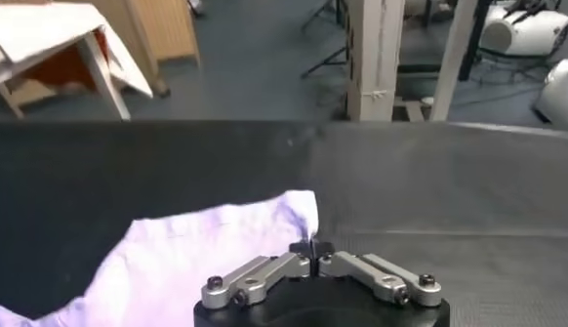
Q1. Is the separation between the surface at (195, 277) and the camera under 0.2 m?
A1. nope

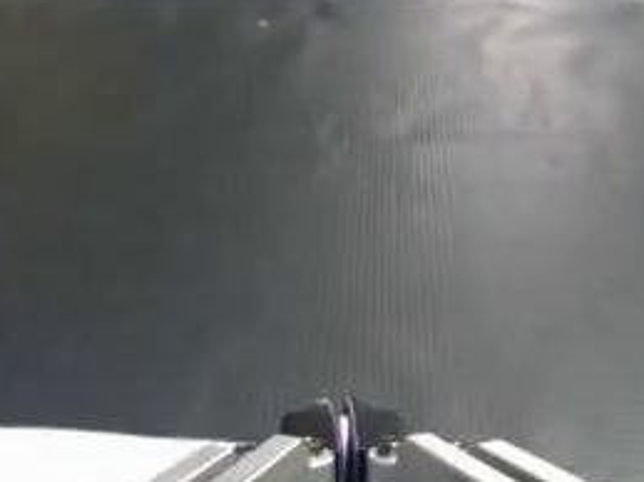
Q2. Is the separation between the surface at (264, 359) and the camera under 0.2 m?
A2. nope

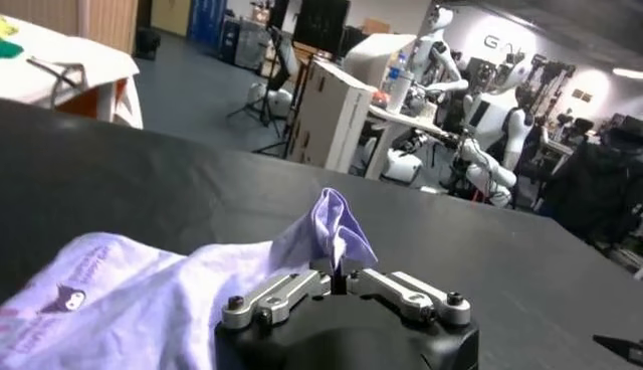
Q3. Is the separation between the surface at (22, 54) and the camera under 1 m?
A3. yep

